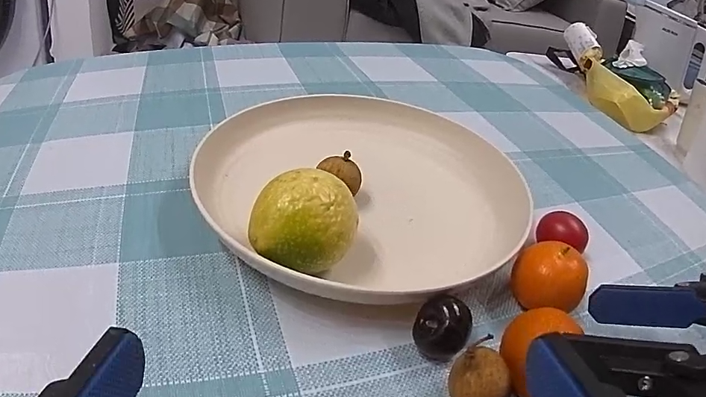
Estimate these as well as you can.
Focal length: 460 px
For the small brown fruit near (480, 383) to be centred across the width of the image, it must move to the left.
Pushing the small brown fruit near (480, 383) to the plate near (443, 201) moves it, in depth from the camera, farther
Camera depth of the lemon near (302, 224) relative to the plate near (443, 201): closer.
